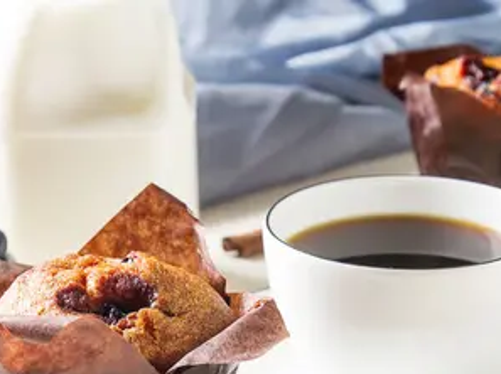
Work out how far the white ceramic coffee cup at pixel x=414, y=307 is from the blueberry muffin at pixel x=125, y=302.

0.096 meters

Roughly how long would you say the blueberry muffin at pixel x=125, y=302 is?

0.072 meters

